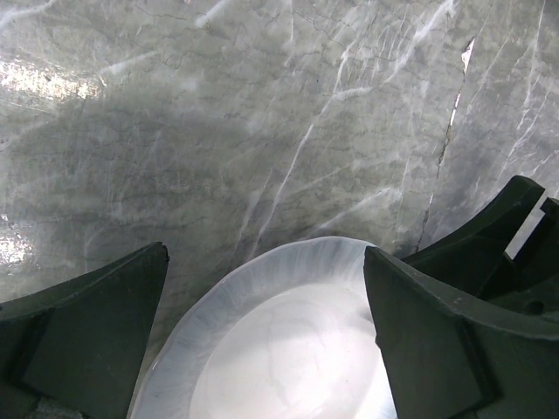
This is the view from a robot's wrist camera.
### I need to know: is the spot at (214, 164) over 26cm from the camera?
No.

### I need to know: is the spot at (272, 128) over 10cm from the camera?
Yes.

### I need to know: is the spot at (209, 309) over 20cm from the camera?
No.

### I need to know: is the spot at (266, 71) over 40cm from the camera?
No.

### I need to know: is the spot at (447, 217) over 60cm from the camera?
No.

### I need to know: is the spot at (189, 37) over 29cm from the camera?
No.

